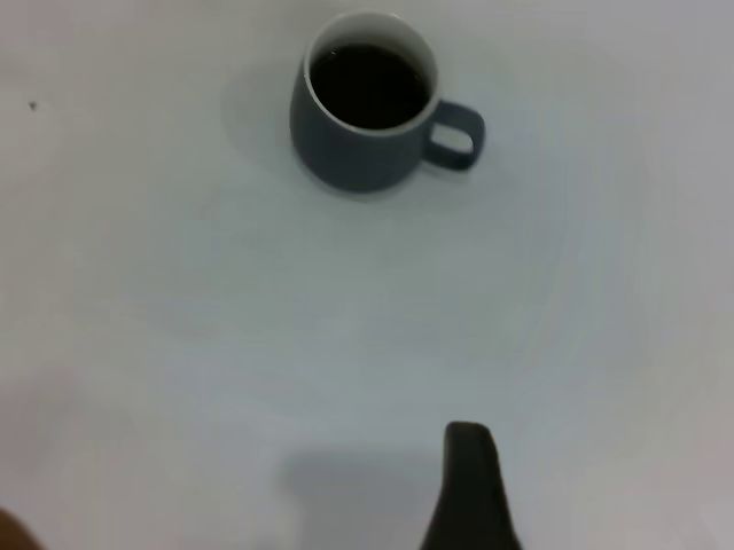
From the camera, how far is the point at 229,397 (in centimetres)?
44.0

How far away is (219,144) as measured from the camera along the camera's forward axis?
1.585 feet

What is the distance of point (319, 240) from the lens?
1.566 feet

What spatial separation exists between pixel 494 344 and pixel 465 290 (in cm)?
4.2

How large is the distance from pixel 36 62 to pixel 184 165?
12.1 centimetres

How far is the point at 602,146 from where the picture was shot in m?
0.536

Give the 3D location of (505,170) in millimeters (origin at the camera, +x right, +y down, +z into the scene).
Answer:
(107, -82, 517)

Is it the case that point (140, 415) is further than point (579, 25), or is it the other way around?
point (579, 25)

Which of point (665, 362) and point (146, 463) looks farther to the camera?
point (665, 362)

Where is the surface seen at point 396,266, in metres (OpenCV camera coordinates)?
(0.025, -0.010, 0.482)

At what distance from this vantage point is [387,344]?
1.532 feet

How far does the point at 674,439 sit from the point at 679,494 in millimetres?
37

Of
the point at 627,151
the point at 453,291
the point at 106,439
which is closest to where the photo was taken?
the point at 106,439

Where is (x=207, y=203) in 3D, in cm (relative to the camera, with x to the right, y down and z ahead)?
(-10.3, -5.2, 47.0)

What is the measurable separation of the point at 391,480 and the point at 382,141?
0.213 metres

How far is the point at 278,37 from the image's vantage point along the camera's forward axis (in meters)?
0.513

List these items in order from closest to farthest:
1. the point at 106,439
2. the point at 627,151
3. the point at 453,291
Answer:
the point at 106,439, the point at 453,291, the point at 627,151

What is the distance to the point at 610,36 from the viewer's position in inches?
22.20

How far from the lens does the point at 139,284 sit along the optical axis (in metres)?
0.448

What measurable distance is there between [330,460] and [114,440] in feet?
0.432

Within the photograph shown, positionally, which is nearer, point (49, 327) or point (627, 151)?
point (49, 327)

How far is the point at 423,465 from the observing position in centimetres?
45.1

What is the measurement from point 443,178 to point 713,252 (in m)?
0.214
